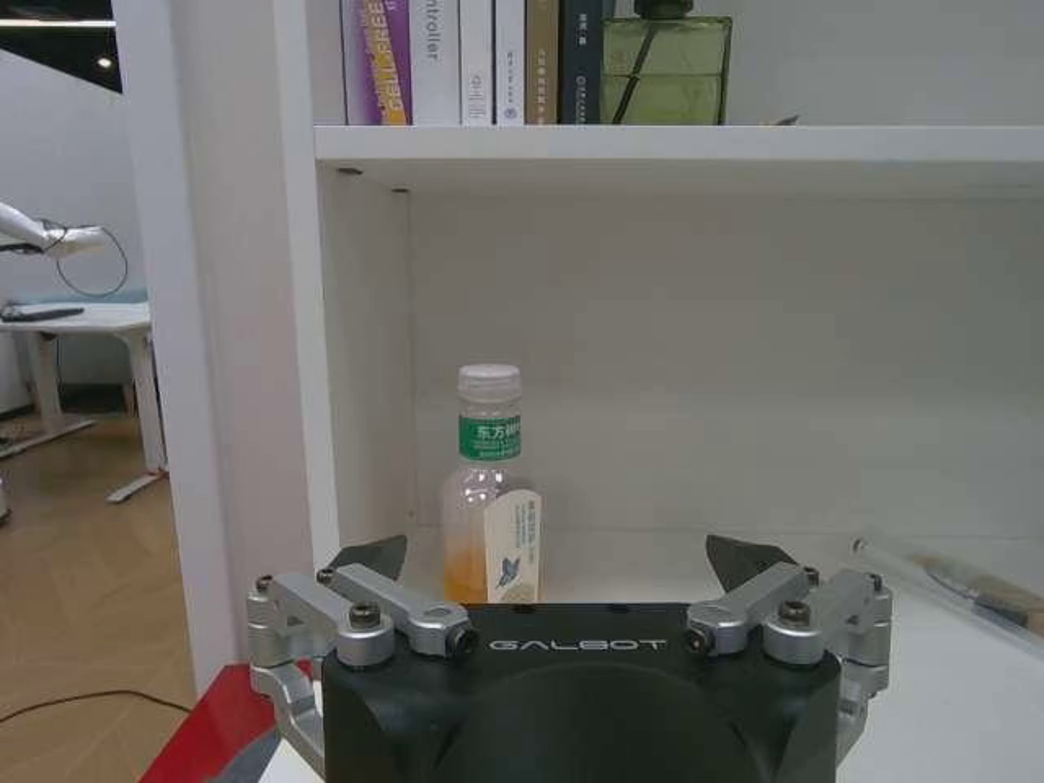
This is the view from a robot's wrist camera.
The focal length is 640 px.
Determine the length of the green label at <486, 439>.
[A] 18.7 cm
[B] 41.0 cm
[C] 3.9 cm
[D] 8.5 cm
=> C
